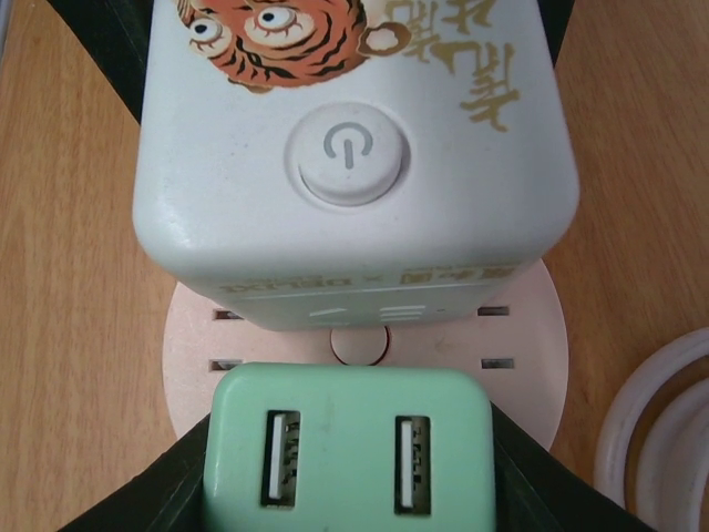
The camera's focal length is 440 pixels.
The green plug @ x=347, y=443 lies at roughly 6 cm from the camera.
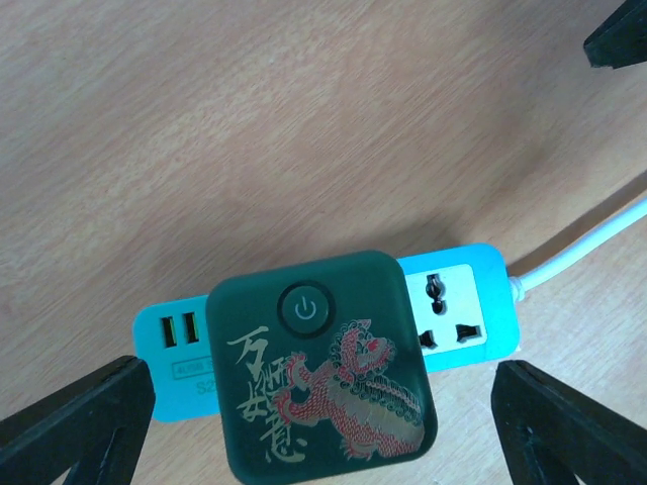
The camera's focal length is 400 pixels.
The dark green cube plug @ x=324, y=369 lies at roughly 10 cm from the camera.
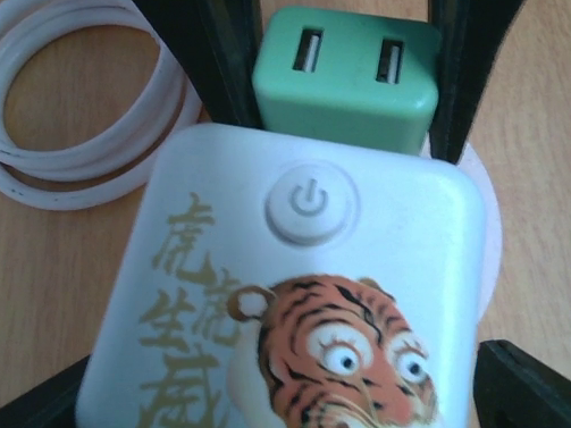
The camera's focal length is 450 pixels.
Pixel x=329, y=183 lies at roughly 7 cm from the camera.
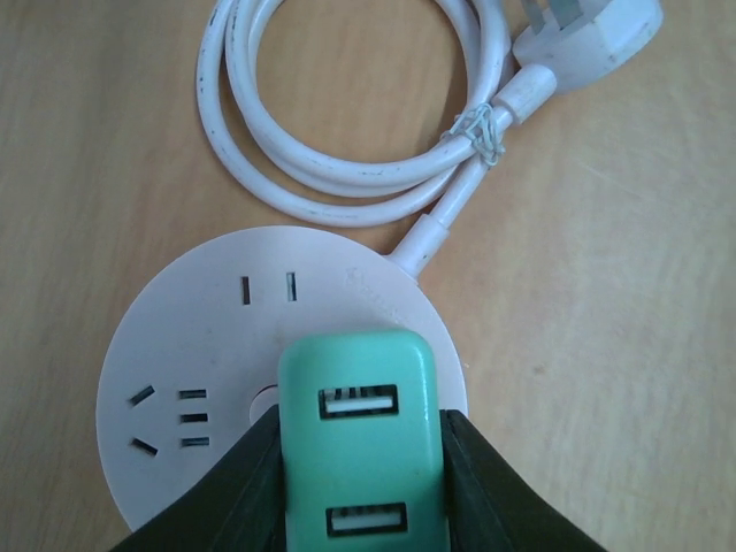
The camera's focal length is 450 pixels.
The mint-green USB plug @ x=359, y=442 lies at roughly 7 cm from the camera.
